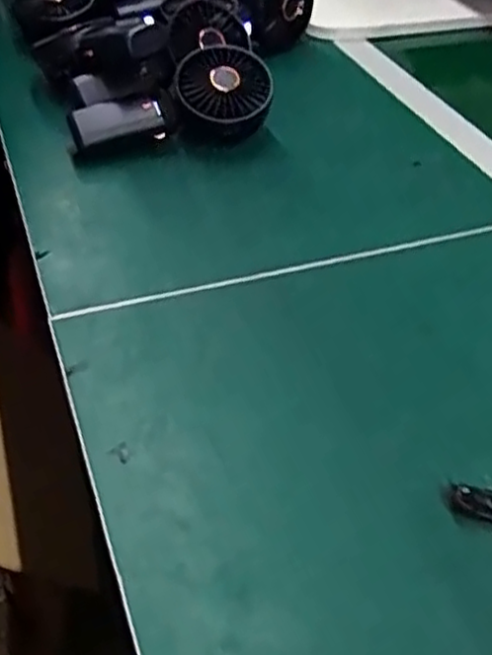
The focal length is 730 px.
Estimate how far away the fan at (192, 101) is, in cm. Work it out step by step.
Edges: (67, 115), (273, 97)
Actual size ≈ 19.1 cm
Size in pixels = √((273 − 67)² + (115 − 97)²) = 207 px
Distance from the camera = focal length × actual size / size in pixels = 730 × 19.1 / 207 = 67.4 cm
